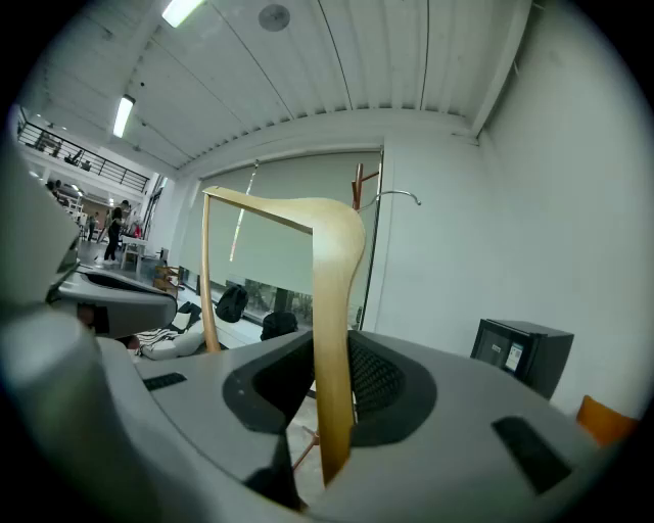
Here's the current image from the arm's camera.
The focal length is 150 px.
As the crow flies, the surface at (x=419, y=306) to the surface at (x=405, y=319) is 0.14 meters.
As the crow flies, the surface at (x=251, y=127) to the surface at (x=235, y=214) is 1.29 meters.
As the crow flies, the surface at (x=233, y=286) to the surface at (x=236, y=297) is 0.19 meters.
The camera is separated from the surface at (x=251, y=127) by 1.66 meters.
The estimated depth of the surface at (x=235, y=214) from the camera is 1.96 meters.
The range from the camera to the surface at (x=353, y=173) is 1.51 meters.
